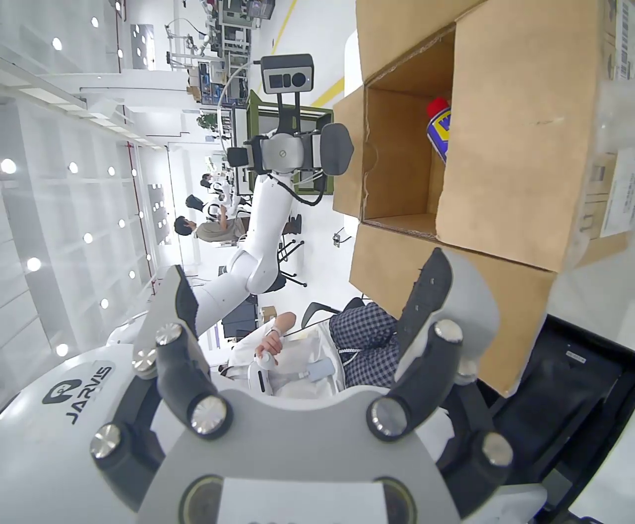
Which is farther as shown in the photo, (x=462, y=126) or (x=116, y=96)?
(x=116, y=96)

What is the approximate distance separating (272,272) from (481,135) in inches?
19.21

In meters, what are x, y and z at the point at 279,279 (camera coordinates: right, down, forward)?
(-0.338, 0.322, 2.945)

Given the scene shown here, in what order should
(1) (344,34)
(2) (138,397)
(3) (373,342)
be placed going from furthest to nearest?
(1) (344,34) → (3) (373,342) → (2) (138,397)

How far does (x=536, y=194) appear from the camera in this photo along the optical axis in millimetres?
180

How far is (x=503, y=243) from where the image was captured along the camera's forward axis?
205 millimetres

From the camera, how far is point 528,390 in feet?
1.790

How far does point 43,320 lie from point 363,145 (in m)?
5.765

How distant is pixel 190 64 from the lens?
5424 millimetres

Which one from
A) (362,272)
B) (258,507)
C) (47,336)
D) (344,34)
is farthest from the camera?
(47,336)

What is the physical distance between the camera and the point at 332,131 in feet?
0.921

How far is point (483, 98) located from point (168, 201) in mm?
7454

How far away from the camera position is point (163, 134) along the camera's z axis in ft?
20.320

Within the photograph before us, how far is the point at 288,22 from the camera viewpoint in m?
3.138

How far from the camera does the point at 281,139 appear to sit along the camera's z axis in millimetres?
316

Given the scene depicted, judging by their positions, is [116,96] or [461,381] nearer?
[461,381]

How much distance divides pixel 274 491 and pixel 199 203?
3524 mm

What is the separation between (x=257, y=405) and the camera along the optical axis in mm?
57

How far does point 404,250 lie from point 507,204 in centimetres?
13.8

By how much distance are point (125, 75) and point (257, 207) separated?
7580 millimetres

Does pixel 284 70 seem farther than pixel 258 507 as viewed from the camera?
Yes

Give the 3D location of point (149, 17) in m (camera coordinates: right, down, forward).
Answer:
(-3.593, -5.452, 4.958)

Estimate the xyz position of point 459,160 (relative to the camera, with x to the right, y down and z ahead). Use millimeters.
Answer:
(163, -100, 242)
